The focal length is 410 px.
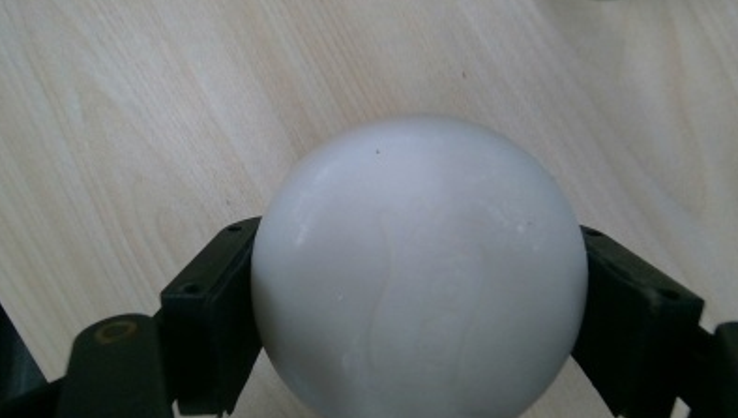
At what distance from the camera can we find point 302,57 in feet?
0.467

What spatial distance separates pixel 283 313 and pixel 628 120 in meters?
0.135

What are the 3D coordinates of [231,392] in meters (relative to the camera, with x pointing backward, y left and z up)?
(-0.074, 0.025, -0.034)

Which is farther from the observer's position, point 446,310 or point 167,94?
point 167,94

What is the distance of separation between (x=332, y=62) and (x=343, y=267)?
0.095 metres

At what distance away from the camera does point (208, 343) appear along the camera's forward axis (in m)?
0.067

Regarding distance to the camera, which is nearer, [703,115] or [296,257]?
[296,257]

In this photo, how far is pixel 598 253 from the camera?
8.1 centimetres

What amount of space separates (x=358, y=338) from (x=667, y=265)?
13.1 cm

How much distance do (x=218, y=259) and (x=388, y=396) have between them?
4.0 cm

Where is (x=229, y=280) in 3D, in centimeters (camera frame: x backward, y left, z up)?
(-7.2, 2.5, -1.3)

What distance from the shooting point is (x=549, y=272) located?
0.232 ft

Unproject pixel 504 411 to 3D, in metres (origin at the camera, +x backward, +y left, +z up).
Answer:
(-0.072, -0.024, -0.036)

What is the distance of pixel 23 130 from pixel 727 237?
255mm

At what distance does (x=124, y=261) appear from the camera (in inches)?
5.84

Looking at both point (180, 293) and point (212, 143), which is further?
point (212, 143)

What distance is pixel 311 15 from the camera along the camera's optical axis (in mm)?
141

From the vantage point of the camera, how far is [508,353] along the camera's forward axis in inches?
2.75

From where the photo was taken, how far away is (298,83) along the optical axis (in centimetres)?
14.3

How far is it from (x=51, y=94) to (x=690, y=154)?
22.7 centimetres

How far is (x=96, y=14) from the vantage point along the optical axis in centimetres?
14.3
